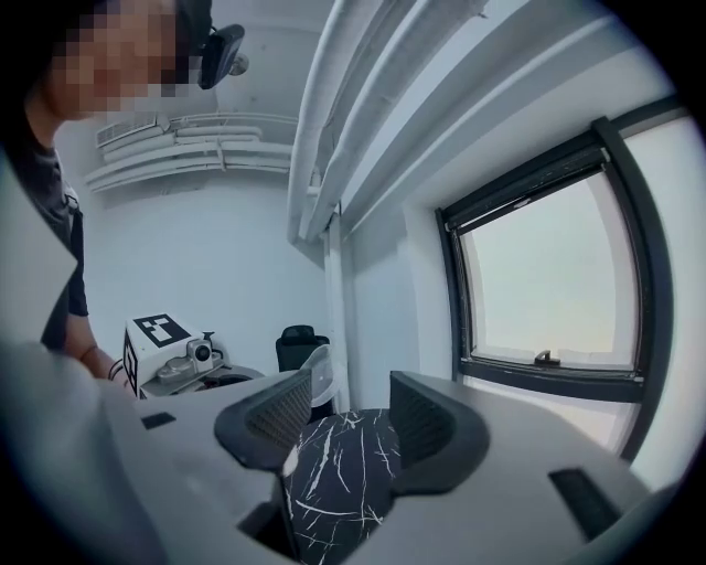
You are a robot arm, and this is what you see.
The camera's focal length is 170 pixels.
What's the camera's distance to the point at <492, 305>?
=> 0.677 meters.
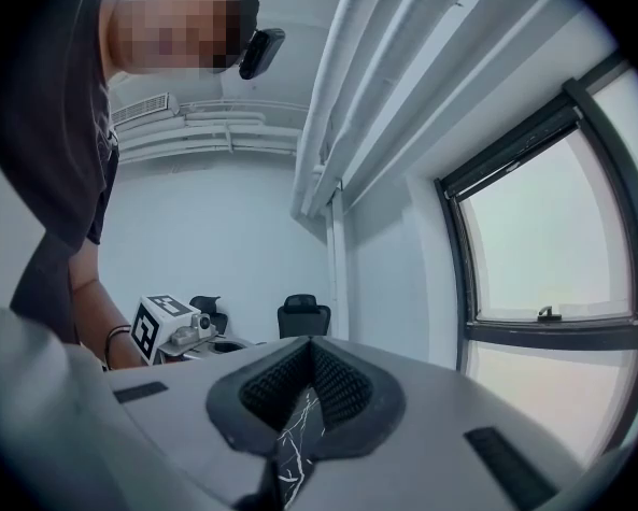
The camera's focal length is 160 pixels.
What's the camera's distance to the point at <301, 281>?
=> 1.584 meters.
